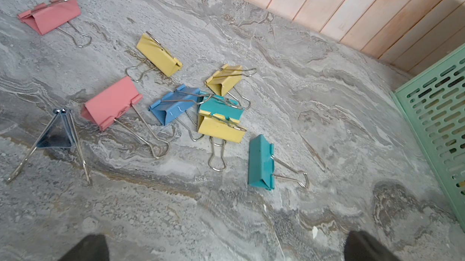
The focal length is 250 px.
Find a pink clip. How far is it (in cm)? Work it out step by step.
Pixel: (108, 106)
Edges: (90, 120), (134, 84)
Apparent span = √((134 − 90)² + (120 − 84)²) = 57 px
Real span ≈ 5.0 cm
Distance from the camera = focal length × real span ÷ apparent span = 250 × 5.0 ÷ 57 = 21.9 cm
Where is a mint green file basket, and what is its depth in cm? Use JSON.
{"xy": [456, 101], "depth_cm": 42.7}
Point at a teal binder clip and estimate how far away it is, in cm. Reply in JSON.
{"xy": [261, 162], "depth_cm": 25.8}
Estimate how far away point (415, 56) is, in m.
0.66
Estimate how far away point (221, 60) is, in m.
0.35
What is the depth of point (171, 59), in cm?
28.1
